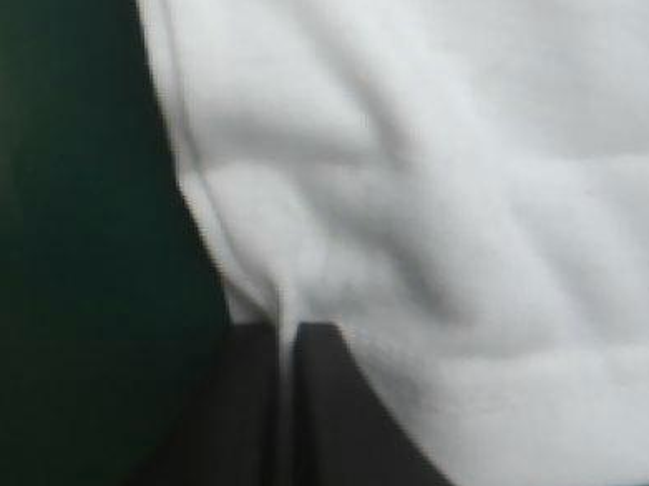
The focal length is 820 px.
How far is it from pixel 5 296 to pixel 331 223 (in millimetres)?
48

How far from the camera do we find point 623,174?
122mm

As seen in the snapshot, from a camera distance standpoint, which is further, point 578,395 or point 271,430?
point 578,395

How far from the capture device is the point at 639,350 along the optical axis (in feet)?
0.433

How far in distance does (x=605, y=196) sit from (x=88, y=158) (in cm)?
7.4

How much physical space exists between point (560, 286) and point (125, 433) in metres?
0.069

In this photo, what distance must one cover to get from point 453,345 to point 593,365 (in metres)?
0.023

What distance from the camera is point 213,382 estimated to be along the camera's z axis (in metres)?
0.099

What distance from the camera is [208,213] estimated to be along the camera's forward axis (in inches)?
4.50

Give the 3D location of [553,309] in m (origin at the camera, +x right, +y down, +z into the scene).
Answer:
(0.034, 0.010, 0.126)

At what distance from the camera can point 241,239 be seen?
0.379 feet

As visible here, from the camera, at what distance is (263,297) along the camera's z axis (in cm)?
11.9

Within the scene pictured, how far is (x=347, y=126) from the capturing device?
0.366 feet

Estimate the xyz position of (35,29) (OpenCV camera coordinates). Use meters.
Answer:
(-0.038, -0.028, 0.105)

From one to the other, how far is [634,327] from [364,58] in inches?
2.37

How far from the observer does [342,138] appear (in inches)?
4.42

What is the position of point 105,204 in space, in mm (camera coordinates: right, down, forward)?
(-31, -5, 114)

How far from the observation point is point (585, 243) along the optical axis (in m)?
0.124
